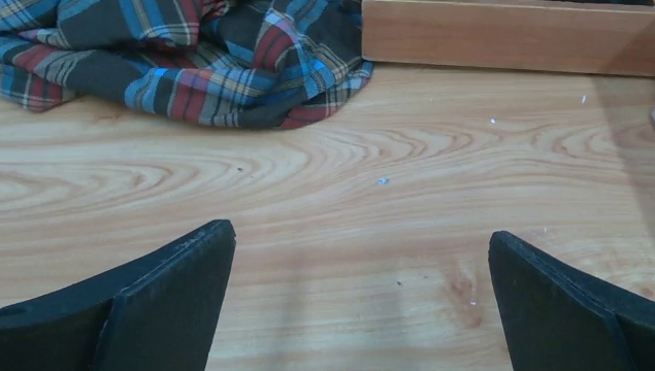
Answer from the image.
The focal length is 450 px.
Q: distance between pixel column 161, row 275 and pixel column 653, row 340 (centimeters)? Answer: 9.3 centimeters.
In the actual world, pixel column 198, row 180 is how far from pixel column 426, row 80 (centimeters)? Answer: 16.1 centimeters.
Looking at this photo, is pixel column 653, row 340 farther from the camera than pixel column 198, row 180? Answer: No.
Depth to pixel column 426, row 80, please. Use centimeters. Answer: 29.8 centimeters.
